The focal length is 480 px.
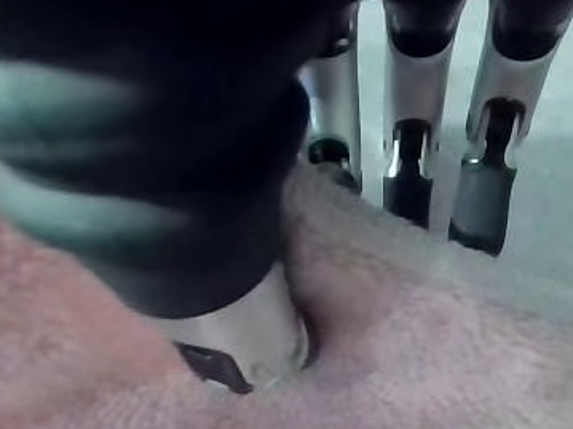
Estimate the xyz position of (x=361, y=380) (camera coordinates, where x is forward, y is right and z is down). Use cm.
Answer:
(11.7, 1.9, 4.2)

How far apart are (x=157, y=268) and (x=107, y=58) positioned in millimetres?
30

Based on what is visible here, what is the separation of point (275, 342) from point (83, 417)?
0.174ft

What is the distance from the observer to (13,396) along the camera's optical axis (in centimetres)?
11.5

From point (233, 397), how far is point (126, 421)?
0.03 metres

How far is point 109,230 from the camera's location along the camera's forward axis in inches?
2.54

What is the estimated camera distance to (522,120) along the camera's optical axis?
0.11 m

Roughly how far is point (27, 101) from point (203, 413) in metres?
0.09

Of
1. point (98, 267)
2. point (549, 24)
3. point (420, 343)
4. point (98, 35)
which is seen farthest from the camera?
point (420, 343)

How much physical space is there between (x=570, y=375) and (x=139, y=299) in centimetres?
11.1

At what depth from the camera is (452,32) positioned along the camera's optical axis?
0.11 meters

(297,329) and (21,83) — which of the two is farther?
(297,329)

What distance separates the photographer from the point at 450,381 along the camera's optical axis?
11.7 centimetres

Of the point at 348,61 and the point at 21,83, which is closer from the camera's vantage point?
the point at 21,83

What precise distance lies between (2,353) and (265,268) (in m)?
0.08

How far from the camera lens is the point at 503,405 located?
0.12 meters

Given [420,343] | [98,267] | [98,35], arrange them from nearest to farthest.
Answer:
1. [98,35]
2. [98,267]
3. [420,343]

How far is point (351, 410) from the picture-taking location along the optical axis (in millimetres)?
117

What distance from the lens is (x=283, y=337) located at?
0.331 feet

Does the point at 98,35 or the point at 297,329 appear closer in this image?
the point at 98,35

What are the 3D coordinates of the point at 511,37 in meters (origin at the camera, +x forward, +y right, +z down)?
(0.101, 0.047, -0.037)

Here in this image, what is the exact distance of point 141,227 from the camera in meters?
0.07

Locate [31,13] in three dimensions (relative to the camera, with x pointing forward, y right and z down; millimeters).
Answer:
(46, -22, -17)
